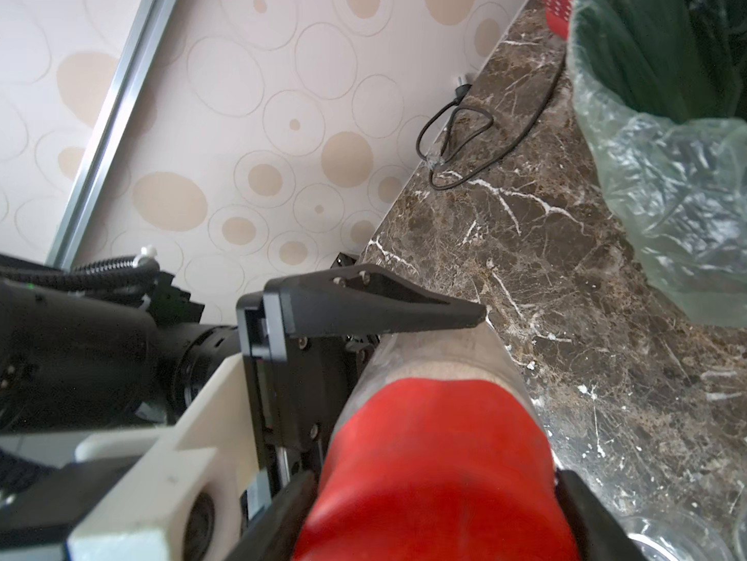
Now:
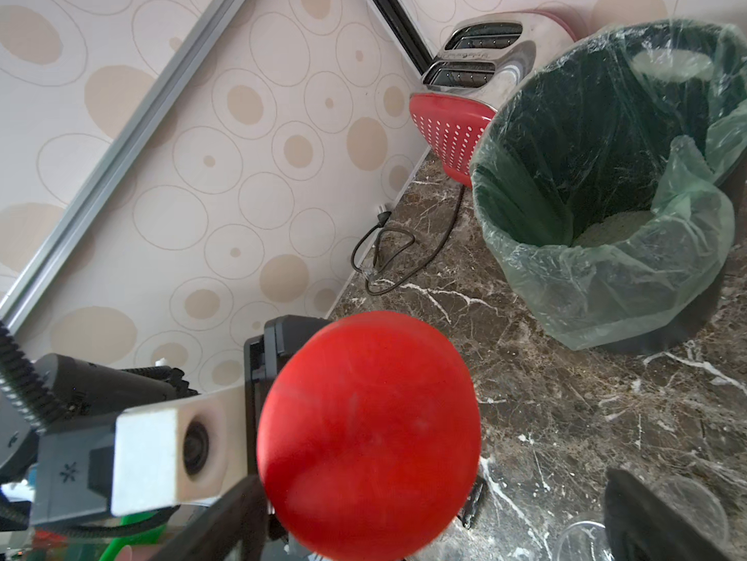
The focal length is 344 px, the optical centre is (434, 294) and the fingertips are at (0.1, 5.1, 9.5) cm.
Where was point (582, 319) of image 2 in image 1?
[736, 276]
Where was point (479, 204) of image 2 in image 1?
[578, 41]
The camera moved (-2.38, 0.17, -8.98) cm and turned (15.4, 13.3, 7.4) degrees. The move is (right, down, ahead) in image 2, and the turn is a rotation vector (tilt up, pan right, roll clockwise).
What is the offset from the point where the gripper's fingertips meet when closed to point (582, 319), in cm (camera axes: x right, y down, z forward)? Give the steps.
Match in image 1: (736, 276)
Lens distortion: small
Without the rotation = (736, 276) rotated by (-15.4, -13.3, -7.4) degrees = (620, 336)
Disparity in x = 620 - 582 = 38 px
Pixels from centre = 620 - 434 = 186 px
Depth = (focal length * move right - pixels from centre * move ahead) / disparity = (344 * (-2.38) - 186 * (-8.98)) / 38 = (-818.72 - (-1670.28)) / 38 = 851.56 / 38 = 22.4 cm
Right of the camera = (x - centre x) * depth / focal length = (582 - 434) * 22.4 / 344 = 9.6 cm
Down from the camera = (y - centre y) * depth / focal length = (319 - 294) * 22.4 / 344 = 1.6 cm
From the fingertips = (right, down, depth) - fingertips = (9.6, 1.6, 22.4) - (0.1, 5.1, 9.5) = (9.5, -3.5, 12.9) cm
If I closed now, would that point be between the fingertips? no
